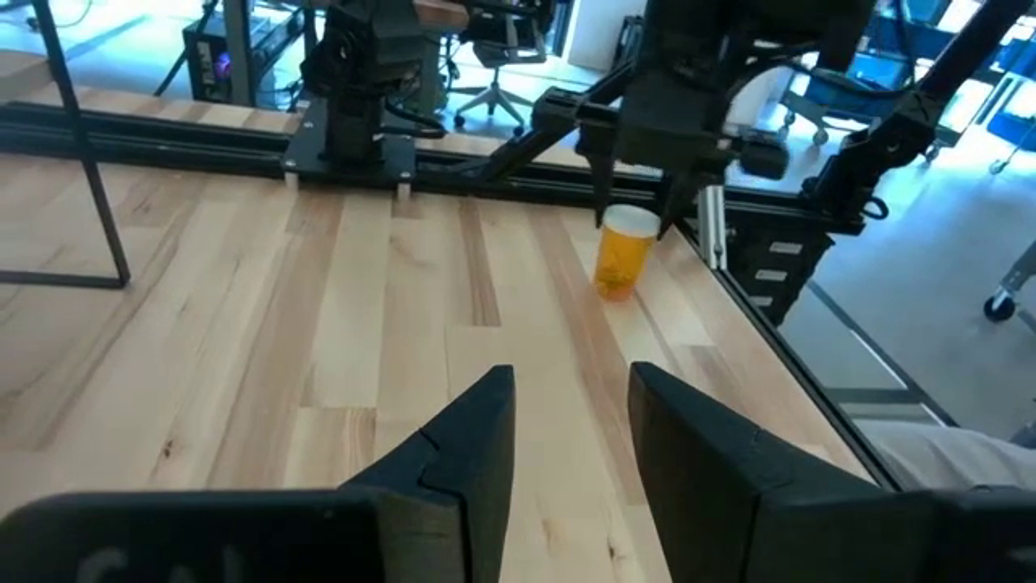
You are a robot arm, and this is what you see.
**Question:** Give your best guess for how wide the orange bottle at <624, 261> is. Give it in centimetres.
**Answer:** 4.0 centimetres

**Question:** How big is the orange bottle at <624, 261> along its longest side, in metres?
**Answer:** 0.082 metres

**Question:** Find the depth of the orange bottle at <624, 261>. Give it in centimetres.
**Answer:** 43.7 centimetres

